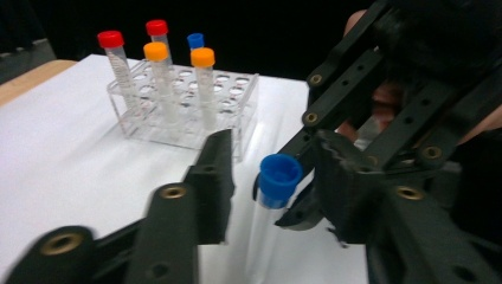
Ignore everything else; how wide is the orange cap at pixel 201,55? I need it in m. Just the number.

0.020

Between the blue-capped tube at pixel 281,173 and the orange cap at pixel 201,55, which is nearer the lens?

blue-capped tube

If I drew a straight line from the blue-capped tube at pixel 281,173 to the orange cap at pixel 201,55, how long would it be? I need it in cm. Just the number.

16.6

